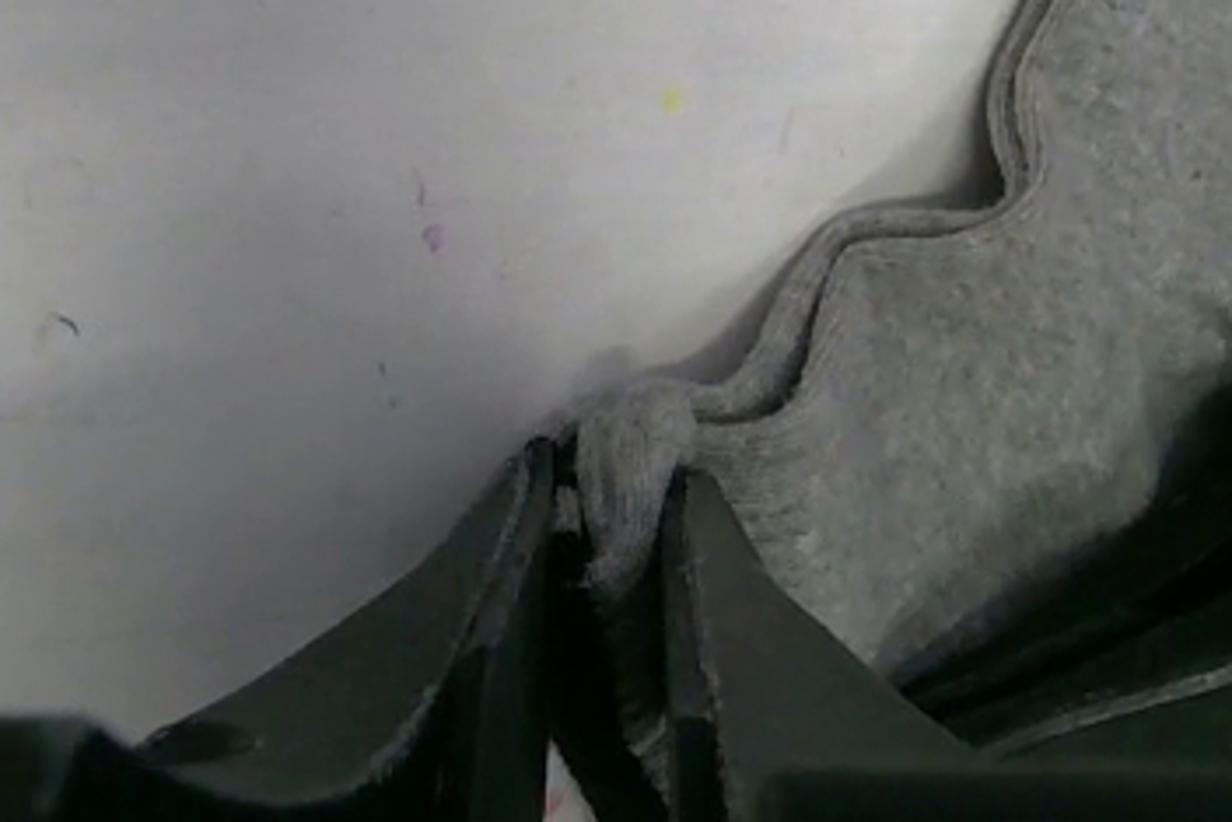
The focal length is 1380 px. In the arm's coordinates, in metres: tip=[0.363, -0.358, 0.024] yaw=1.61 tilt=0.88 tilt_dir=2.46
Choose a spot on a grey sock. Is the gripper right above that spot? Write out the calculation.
Grey sock: pixel (967, 390)
Going straight down, the gripper lands at: (615, 493)
Gap right in the picture ≈ 0.060 m
Gap up in the picture ≈ 0.000 m
Picture right, in the arm's axes = (cos(yaw), sin(yaw)) = (cos(1.61), sin(1.61)) = (-0.039, 0.999)
Picture up, in the arm's axes = (-sin(yaw), cos(yaw)) = (-0.999, -0.039)
Move = gap right × picture right + gap up × picture up = 0.060 × (-0.039, 0.999) + 0.000 × (-0.999, -0.039) = (-0.002, 0.060) m
Goal = tip + move = (0.363, -0.358) + (-0.002, 0.060) = (0.361, -0.298) m
Distance to move = √((-0.002)² + 0.060²) = 0.060 m
Lined up (within 0.02 m)? 0.060 ≥ 0.02, so no
